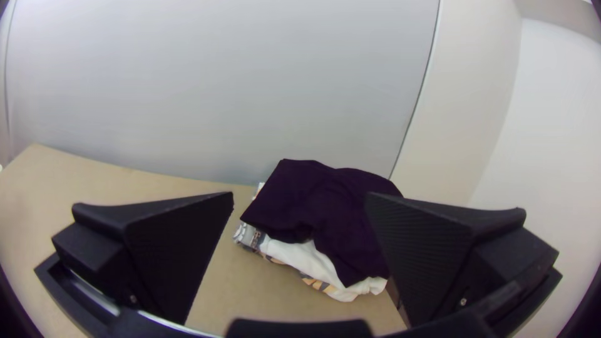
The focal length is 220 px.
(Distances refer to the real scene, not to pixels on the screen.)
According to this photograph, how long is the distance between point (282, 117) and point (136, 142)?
44.0 cm

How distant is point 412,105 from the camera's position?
0.688 m

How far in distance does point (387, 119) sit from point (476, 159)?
0.831 meters

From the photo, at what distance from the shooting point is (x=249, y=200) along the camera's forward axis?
1.693 ft

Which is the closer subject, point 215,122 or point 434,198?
point 215,122

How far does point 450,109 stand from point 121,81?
116.8 centimetres

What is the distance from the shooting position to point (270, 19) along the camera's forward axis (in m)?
0.469

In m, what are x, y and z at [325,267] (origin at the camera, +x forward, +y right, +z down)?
(0.297, 0.038, 0.195)

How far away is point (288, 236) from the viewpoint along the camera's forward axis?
1.085ft

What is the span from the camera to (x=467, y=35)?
0.617 meters

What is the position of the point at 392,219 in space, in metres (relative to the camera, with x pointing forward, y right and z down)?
(0.079, 0.037, 0.031)

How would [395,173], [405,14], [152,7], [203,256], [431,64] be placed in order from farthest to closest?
[395,173] → [431,64] → [405,14] → [152,7] → [203,256]

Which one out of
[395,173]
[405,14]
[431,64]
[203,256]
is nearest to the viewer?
[203,256]

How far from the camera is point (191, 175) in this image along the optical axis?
0.572m

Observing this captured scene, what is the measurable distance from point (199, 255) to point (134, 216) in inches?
1.42

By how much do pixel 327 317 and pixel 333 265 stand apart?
0.331 ft

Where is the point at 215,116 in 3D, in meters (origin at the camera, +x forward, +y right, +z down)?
(0.533, -0.225, -0.072)

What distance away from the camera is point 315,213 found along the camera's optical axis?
11.60 inches

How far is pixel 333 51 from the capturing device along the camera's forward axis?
543 mm

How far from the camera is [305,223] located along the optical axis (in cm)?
28.7

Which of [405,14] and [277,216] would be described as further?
[405,14]

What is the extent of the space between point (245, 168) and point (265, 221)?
1.018ft

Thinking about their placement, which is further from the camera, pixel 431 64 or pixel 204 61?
pixel 431 64
